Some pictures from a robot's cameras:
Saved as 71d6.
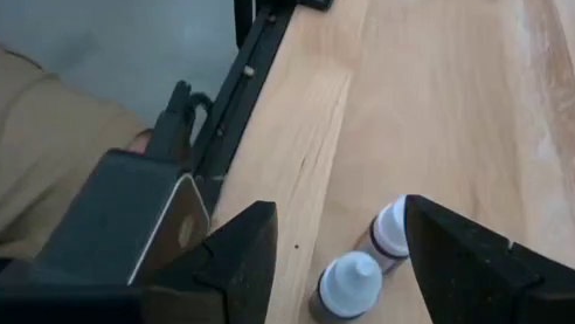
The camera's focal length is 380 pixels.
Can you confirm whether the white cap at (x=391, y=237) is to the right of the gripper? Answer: Yes.
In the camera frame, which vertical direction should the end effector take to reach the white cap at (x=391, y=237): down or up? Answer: Down.
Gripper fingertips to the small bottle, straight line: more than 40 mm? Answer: No.
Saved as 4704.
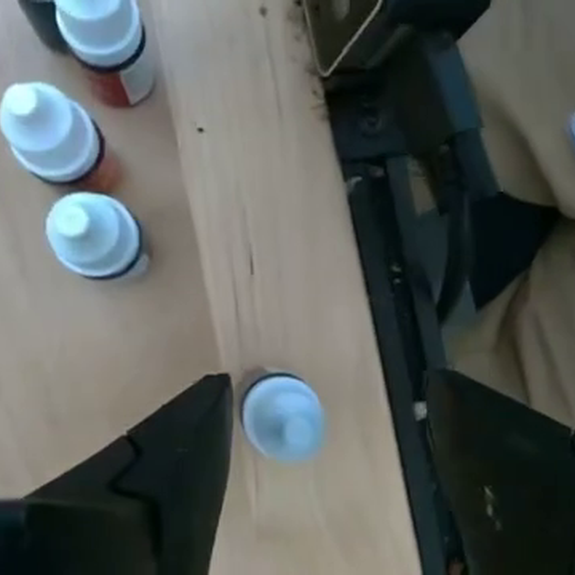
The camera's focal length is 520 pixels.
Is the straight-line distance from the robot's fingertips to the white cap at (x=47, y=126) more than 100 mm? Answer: No.
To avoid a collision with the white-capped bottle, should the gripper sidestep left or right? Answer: Right.
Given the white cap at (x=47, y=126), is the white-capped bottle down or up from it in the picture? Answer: Up.
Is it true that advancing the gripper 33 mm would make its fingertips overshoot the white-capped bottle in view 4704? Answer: Yes.
